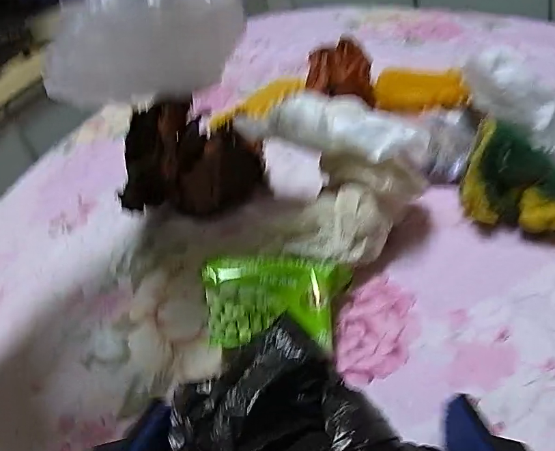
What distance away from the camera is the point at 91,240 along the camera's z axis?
0.878 ft

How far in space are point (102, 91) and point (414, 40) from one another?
1.266 feet

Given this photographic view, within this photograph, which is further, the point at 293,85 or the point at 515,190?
the point at 293,85

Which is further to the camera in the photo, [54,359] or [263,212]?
[263,212]

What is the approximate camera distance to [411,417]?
5.01 inches

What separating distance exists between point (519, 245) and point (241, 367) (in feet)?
0.48

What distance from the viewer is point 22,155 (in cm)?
59.6

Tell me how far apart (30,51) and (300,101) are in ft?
3.53

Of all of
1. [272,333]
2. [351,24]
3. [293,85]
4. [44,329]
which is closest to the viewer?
[272,333]

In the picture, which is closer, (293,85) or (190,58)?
(190,58)

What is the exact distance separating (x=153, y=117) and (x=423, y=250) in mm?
159

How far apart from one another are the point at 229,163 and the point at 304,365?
14.9 centimetres

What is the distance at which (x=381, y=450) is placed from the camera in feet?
0.30

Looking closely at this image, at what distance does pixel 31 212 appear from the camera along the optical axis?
0.34 m

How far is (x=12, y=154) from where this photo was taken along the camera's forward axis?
57.8 cm

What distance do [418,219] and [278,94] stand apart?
0.558 feet

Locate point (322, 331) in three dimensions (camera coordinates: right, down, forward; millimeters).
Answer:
(16, 37, 145)

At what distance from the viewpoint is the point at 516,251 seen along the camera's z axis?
174 millimetres

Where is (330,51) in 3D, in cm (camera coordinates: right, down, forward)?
(3.6, -12.9, 29.0)

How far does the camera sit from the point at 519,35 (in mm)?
399

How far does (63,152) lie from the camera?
0.43 metres

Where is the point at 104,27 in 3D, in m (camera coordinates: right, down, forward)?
(-0.057, -0.067, 0.120)

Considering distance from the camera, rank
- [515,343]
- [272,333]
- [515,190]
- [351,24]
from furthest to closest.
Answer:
[351,24] > [515,190] > [515,343] > [272,333]
